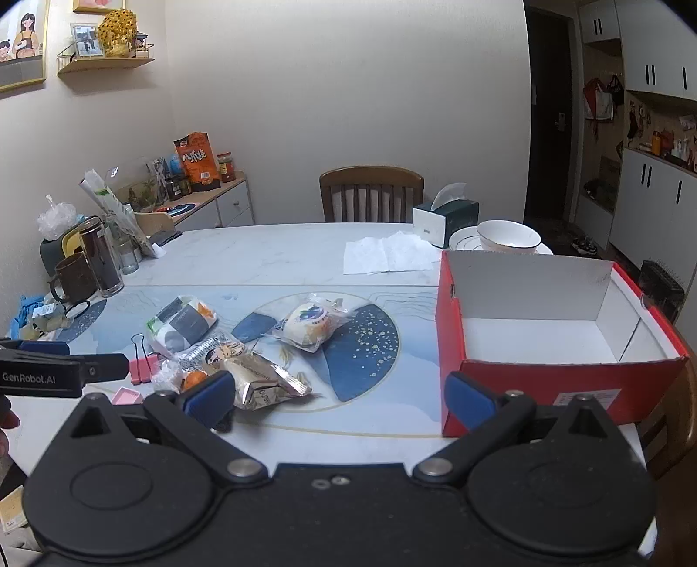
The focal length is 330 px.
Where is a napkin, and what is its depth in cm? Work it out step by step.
Pixel: (397, 253)
Endpoints: (344, 254), (439, 249)
Apparent size = √((439 - 344)² + (254 - 249)²) = 95 px
Real size ≈ 19.8 cm
Distance from the camera = focal length · real size / apparent size = 330 · 19.8 / 95 = 68.8 cm
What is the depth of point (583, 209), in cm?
231.9
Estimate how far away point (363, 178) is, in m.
1.321
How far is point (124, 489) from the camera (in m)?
0.042
